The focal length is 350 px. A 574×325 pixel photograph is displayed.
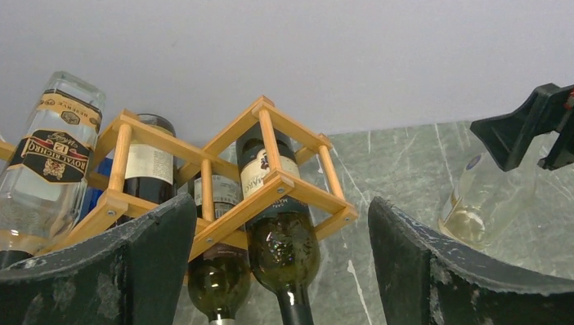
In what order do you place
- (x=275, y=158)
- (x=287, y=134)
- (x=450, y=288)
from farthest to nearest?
1. (x=287, y=134)
2. (x=275, y=158)
3. (x=450, y=288)

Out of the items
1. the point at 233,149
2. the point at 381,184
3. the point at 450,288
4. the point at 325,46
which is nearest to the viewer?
the point at 450,288

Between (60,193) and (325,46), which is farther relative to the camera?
(325,46)

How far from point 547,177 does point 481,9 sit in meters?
0.34

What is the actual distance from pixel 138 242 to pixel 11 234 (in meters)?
0.28

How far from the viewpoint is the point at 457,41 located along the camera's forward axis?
2.020ft

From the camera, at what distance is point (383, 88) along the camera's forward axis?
666 millimetres

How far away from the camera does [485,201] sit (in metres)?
0.47

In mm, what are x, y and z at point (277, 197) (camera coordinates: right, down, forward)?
(-9, 33, 340)

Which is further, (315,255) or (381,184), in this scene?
(381,184)

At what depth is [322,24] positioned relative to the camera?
0.55 meters

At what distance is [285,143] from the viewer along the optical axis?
0.46 metres

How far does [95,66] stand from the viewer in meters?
0.55

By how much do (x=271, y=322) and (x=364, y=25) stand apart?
1.541 feet

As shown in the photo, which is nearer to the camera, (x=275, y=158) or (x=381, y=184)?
(x=275, y=158)

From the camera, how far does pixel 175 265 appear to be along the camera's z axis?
12.5 cm

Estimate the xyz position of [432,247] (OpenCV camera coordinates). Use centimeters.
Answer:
(3.8, 2.2, 8.9)

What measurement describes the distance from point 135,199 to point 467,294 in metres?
0.32

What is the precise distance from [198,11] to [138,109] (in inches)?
8.23

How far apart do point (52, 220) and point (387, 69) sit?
55.2cm

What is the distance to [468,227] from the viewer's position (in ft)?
1.72

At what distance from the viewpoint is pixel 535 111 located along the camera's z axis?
0.32 meters

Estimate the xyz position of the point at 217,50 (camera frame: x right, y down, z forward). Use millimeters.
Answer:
(-110, -177, 557)
